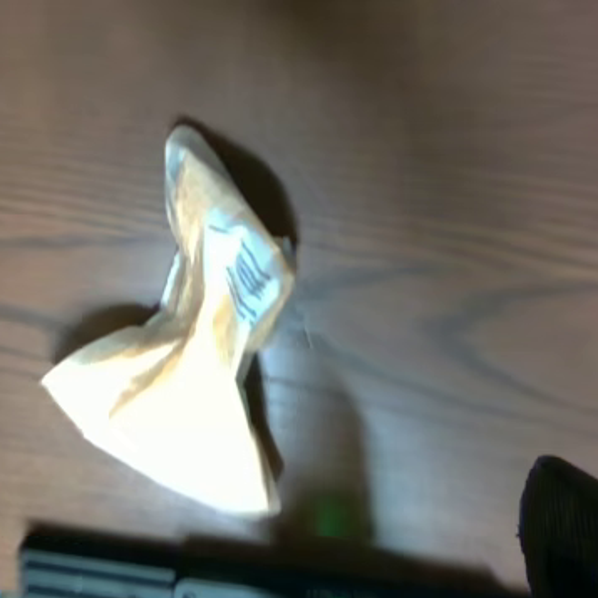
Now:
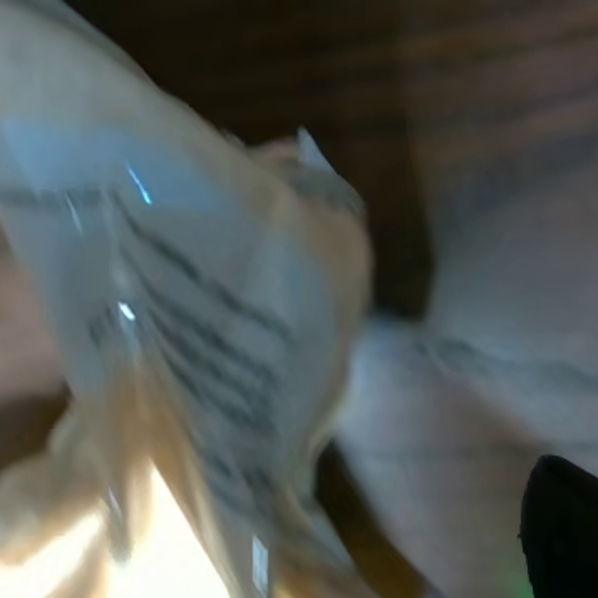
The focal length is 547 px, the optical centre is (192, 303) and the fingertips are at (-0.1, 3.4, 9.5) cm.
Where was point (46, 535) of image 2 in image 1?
[143, 350]
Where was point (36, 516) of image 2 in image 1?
[138, 344]
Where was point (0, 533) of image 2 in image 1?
[123, 346]
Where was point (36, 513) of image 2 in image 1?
[138, 343]
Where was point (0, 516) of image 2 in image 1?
[123, 341]
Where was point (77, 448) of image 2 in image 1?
[161, 325]
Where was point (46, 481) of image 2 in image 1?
[142, 334]
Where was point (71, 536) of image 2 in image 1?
[155, 352]
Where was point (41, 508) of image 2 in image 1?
[140, 342]
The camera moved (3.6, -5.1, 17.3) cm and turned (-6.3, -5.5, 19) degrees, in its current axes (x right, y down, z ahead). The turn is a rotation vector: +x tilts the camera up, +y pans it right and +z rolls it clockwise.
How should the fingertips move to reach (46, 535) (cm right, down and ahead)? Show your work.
In image 1: (143, 350)
Lens distortion: small
Corrected for the turn = (143, 350) rotated by (6.3, 5.5, -19) degrees = (203, 295)
Shift in y = 295 - 535 = -240 px
Pixels from centre = 295 - 303 = -8 px
Depth = (focal length * move down - pixels from centre * move ahead) / shift = (547 * (-5.1) - (-8) * 17.3) / (-240) = (-2789.7 - (-138.4)) / (-240) = -2651.3 / (-240) = 11.0 cm
Right of the camera = (x - centre x) * depth / focal length = (46 - 192) * 11.0 / 547 = -2.9 cm
Down from the camera = (y - centre y) * depth / focal length = (535 - 303) * 11.0 / 547 = 4.7 cm
Offset = (right, down, depth) - fingertips = (-2.9, 4.7, 11.0) - (-0.1, 3.4, 9.5) = (-2.8, 1.3, 1.5) cm
Is that point where the fingertips would close? no
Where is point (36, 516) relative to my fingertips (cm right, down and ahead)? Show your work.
In image 1: (138, 344)
Lens distortion: small
Corrected for the turn = (138, 344) rotated by (6.3, 5.5, -19) degrees = (196, 291)
Shift in y = 291 - 516 = -225 px
Pixels from centre = 291 - 303 = -12 px
Depth = (focal length * move down - pixels from centre * move ahead) / shift = (547 * (-5.1) - (-12) * 17.3) / (-225) = (-2789.7 - (-207.6)) / (-225) = -2582.1 / (-225) = 11.5 cm
Right of the camera = (x - centre x) * depth / focal length = (36 - 192) * 11.5 / 547 = -3.3 cm
Down from the camera = (y - centre y) * depth / focal length = (516 - 303) * 11.5 / 547 = 4.5 cm
Offset = (right, down, depth) - fingertips = (-3.3, 4.5, 11.5) - (-0.1, 3.4, 9.5) = (-3.2, 1.1, 2.0) cm
Is that point where the fingertips would close? no
